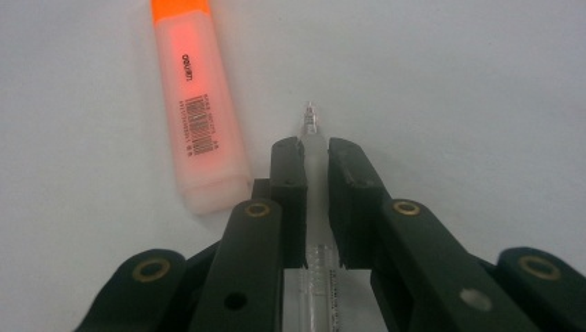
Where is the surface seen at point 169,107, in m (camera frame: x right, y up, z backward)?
(-0.046, 0.022, -0.111)

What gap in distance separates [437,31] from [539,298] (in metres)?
0.122

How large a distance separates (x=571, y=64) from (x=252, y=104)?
137 mm

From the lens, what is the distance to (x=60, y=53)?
140 millimetres

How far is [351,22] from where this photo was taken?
13.9cm

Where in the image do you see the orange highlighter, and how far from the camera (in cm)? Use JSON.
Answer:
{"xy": [201, 104], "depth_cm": 10.9}

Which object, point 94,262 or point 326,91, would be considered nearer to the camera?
point 94,262

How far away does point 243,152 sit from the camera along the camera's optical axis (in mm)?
107

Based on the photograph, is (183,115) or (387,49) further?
(387,49)

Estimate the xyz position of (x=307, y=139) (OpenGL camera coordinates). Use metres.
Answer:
(0.005, 0.009, -0.105)

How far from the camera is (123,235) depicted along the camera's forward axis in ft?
0.354

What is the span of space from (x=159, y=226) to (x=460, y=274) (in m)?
0.096

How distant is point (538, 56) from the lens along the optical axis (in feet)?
0.425

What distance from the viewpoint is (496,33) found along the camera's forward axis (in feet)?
0.441

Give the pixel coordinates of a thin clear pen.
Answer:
(314, 208)

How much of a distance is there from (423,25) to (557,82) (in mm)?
60

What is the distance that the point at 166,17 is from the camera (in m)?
0.124

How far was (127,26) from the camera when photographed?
144 millimetres
